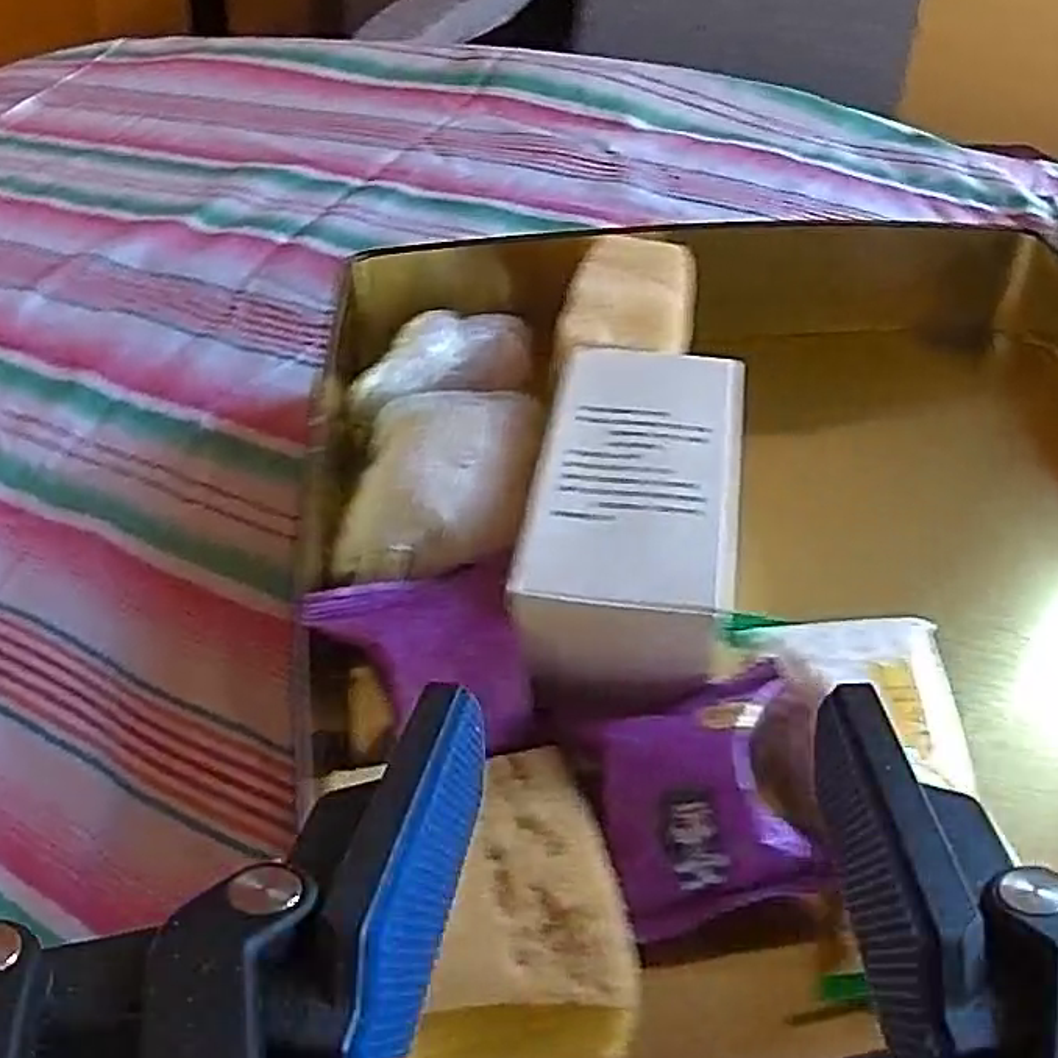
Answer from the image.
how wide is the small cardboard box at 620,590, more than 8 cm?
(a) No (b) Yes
(a)
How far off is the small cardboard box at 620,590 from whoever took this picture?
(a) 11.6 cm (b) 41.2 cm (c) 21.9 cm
(c)
